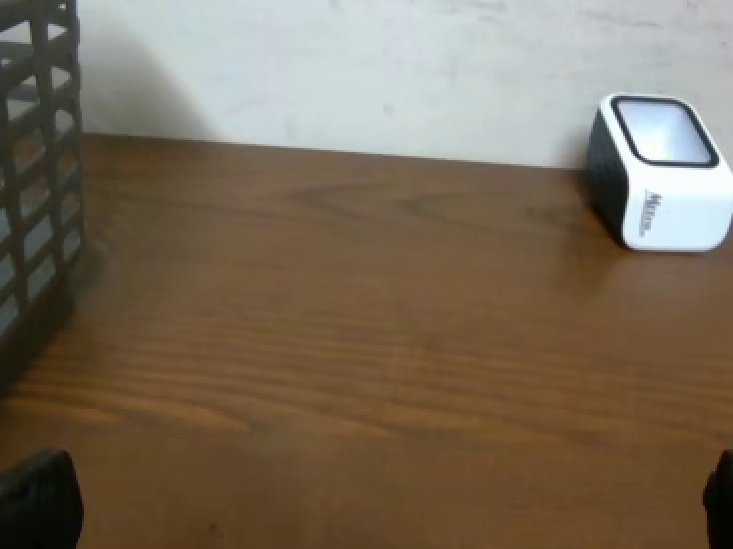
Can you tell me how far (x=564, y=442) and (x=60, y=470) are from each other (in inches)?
11.09

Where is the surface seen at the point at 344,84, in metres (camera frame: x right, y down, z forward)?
(-0.019, -0.170, 0.579)

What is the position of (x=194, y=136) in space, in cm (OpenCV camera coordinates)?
(-16.0, -12.9, 60.9)

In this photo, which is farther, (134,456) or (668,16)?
(668,16)

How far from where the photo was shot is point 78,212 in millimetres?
354

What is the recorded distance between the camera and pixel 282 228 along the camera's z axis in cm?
49.1

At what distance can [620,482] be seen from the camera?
31.0cm

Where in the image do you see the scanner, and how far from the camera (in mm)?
[664, 172], 469 mm

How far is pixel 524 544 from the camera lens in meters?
0.28

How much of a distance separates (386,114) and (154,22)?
0.703 feet

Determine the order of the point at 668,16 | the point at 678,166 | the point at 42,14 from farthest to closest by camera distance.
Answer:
the point at 668,16
the point at 678,166
the point at 42,14

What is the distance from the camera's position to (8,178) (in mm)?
278

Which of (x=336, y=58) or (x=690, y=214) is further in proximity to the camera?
(x=336, y=58)

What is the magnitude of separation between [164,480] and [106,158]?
36.4 cm

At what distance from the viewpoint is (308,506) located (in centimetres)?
29.0

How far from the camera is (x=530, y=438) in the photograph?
0.33 metres

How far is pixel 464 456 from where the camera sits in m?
0.32
